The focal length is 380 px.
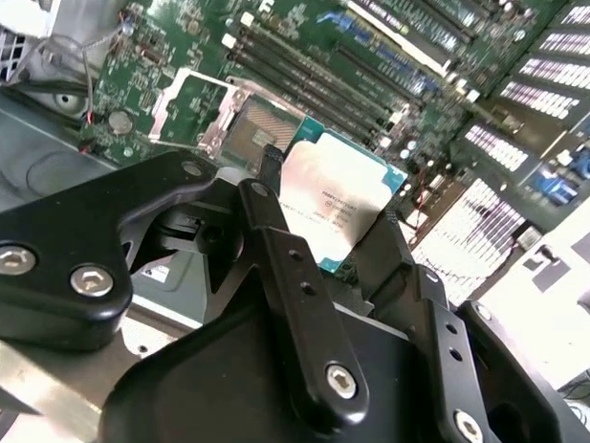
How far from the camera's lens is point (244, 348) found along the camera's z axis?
0.221 ft

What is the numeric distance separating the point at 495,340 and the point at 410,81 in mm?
259

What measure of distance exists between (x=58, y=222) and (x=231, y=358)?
42mm

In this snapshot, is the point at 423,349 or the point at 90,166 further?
the point at 90,166

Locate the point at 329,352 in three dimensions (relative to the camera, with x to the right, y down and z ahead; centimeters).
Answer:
(0.6, 2.3, 6.7)

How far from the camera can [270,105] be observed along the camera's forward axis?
1.051 feet

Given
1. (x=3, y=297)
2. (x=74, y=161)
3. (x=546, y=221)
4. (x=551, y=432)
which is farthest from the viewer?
(x=74, y=161)

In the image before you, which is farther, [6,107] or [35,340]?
[6,107]

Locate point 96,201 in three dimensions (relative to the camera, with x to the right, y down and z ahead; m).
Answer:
(-0.042, -0.004, 0.080)

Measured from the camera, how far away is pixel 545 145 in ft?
0.764

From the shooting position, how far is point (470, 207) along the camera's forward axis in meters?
0.390

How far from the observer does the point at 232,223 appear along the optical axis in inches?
4.25

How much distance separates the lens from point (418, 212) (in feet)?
1.110

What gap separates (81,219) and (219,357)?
0.128 feet

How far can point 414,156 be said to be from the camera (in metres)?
0.343

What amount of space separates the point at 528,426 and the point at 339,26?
0.941 ft

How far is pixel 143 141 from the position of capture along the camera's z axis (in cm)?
33.7

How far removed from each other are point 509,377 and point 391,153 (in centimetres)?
26.8

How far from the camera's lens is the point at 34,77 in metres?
0.328

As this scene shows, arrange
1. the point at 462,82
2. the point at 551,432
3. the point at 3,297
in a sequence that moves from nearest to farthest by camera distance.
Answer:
the point at 3,297 → the point at 551,432 → the point at 462,82

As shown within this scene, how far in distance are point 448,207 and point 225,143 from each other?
20.3 cm

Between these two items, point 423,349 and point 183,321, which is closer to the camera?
point 423,349

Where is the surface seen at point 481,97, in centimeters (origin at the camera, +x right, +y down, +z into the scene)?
(15.8, -10.5, 32.0)
